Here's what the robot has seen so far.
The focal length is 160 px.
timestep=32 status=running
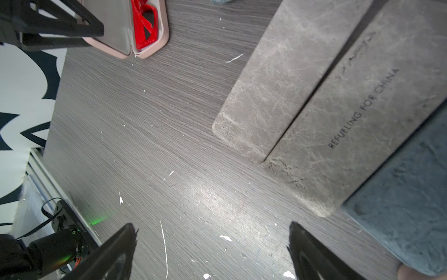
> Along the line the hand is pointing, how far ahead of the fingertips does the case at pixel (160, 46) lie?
~0.213 metres
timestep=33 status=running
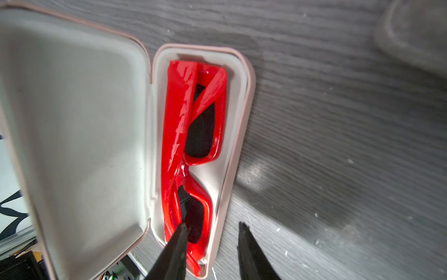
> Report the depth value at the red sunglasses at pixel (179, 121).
~0.089 metres
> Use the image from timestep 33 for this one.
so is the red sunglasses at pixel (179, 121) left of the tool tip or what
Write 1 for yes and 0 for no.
1
